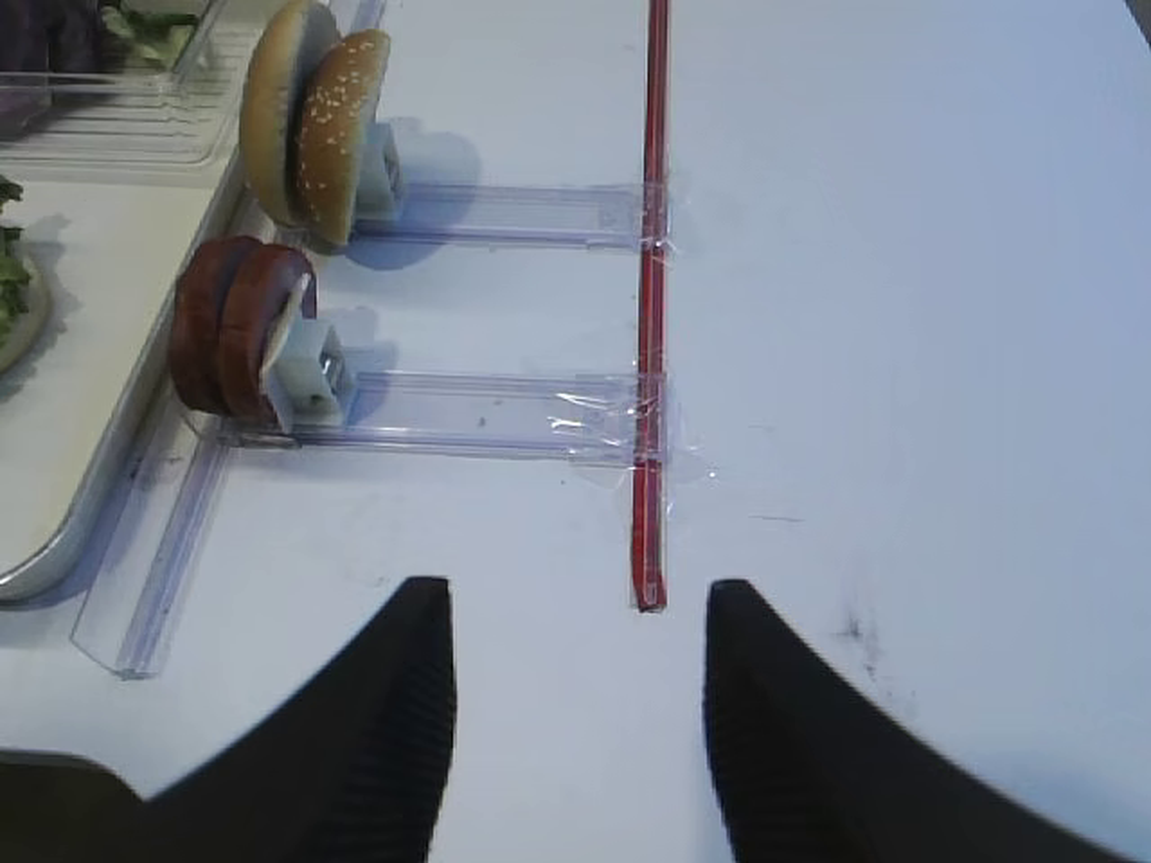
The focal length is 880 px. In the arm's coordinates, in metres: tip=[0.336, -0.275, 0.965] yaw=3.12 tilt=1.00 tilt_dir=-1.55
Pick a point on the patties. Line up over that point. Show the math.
Patties: at (243, 331)
Going straight down, the gripper lands at: (607, 856)
Offset right in the picture ≈ -0.117 m
Offset up in the picture ≈ 0.149 m
Picture right, in the arm's axes = (cos(yaw), sin(yaw)) = (cos(3.12), sin(3.12)) = (-1.000, 0.022)
Picture up, in the arm's axes = (-sin(yaw), cos(yaw)) = (-0.022, -1.000)
Move = offset right × picture right + offset up × picture up = -0.117 × (-1.000, 0.022) + 0.149 × (-0.022, -1.000) = (0.114, -0.152) m
Target = tip + move = (0.336, -0.275) + (0.114, -0.152) = (0.450, -0.427) m
Distance to move = √(0.114² + (-0.152)²) = 0.190 m
Already lined up (within 0.02 m)? 0.190 ≥ 0.02, so no
